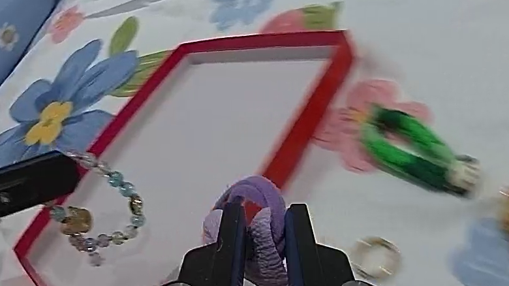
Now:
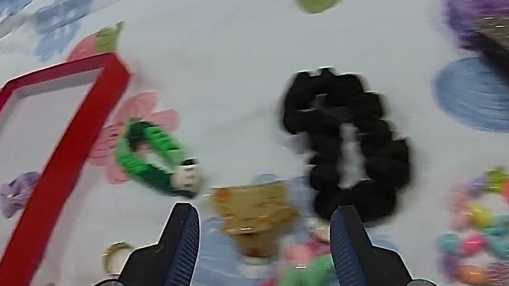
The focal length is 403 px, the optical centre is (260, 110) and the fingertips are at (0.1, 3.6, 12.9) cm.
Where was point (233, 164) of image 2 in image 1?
[503, 166]
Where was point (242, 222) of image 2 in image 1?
out of view
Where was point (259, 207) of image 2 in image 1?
out of view
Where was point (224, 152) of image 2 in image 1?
[492, 153]
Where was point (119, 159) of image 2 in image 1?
[368, 146]
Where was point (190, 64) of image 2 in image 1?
[433, 59]
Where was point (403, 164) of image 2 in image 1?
out of view
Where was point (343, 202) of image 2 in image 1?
out of view
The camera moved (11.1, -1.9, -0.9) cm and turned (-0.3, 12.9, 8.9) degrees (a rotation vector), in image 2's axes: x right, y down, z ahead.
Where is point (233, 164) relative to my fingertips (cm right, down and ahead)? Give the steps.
Match in image 1: (503, 166)
Lens distortion: too large to triangulate
Depth by eye ≈ 23.8 cm
Right of the camera = (x - centre x) * depth / focal length = (233 - 260) * 23.8 / 403 = -1.6 cm
Down from the camera = (y - centre y) * depth / focal length = (164 - 110) * 23.8 / 403 = 3.2 cm
Offset = (right, down, depth) - fingertips = (-1.6, 3.2, 23.8) - (0.1, 3.6, 12.9) = (-1.7, -0.4, 10.9) cm
If I closed now, would that point be between the fingertips? no
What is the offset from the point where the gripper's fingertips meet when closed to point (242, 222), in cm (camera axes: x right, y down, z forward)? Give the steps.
Match in image 1: out of view, so can't triangulate
Depth by eye ≈ 19.1 cm
Right of the camera ≈ -0.9 cm
Down from the camera ≈ 5.5 cm
Offset = (right, down, depth) - fingertips = (-0.9, 5.5, 19.1) - (0.1, 3.6, 12.9) = (-1.0, 1.9, 6.2) cm
If I closed now, would that point be between the fingertips? no
